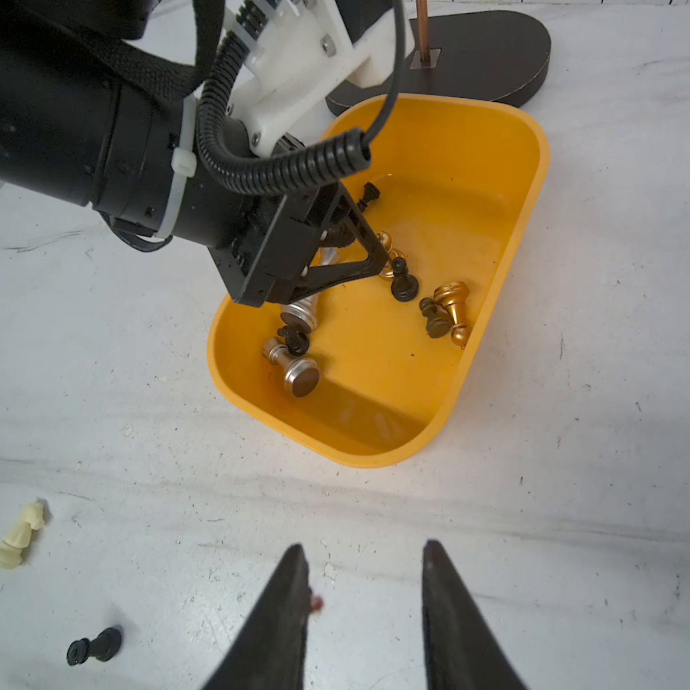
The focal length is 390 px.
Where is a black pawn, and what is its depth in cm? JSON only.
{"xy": [404, 283], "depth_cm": 29.0}
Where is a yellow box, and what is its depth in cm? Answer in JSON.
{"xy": [458, 171], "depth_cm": 31.1}
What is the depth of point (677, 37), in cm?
32.9
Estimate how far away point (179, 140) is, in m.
0.155
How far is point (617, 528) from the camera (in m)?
0.211
